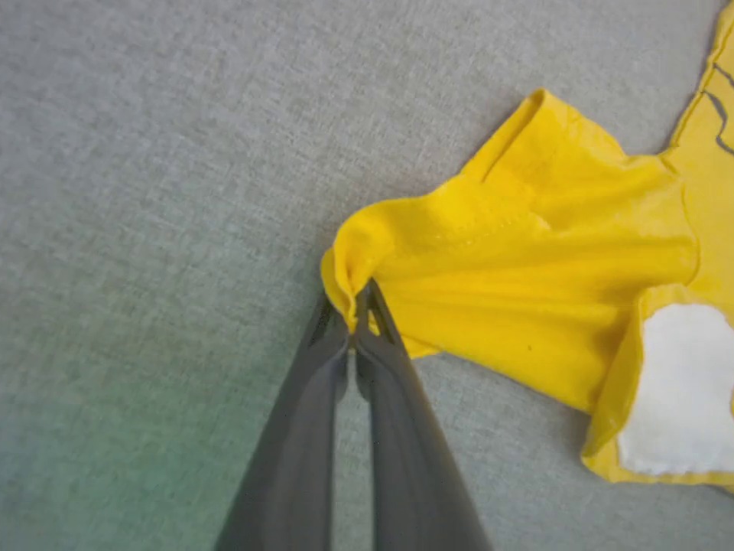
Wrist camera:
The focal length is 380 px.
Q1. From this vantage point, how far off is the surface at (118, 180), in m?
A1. 0.086 m

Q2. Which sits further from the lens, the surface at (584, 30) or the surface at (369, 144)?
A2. the surface at (584, 30)

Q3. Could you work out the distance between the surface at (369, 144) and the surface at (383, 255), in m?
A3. 0.034 m

